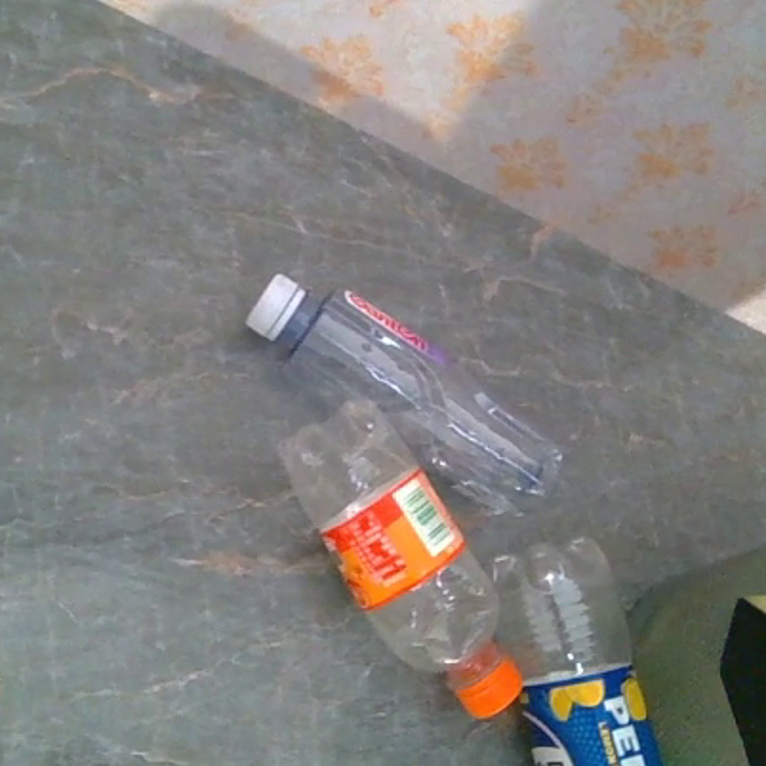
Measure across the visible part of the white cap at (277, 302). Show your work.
Physical span ≈ 3.1 cm
Edges: (259, 332), (292, 280)
Span in the image = √((292 − 259)² + (332 − 280)²) = 62 px
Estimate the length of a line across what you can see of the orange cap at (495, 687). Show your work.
Physical span ≈ 2.9 cm
Edges: (467, 708), (518, 671)
Span in the image = √((518 − 467)² + (708 − 671)²) = 63 px
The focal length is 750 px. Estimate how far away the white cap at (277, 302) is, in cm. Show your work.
Distance from the camera = focal length × physical span / span in the image = 750 × 3.1 / 62 = 37.5 cm
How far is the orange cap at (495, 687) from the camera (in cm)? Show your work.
Distance from the camera = focal length × physical span / span in the image = 750 × 2.9 / 63 = 34.5 cm
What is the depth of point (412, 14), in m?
0.440
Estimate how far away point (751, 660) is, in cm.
8.6
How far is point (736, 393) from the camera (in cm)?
57.1
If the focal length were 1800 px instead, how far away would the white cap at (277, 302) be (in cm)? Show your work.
Distance from the camera = focal length × physical span / span in the image = 1800 × 3.1 / 62 = 90.0 cm
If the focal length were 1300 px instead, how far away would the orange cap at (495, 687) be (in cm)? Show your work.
Distance from the camera = focal length × physical span / span in the image = 1300 × 2.9 / 63 = 59.8 cm
